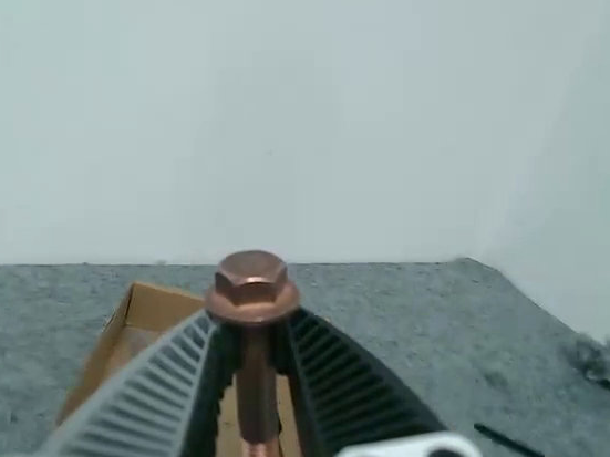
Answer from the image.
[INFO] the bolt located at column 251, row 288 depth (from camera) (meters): 0.11
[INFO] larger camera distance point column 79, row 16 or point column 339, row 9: point column 339, row 9
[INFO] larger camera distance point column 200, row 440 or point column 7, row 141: point column 7, row 141
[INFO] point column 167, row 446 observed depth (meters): 0.08
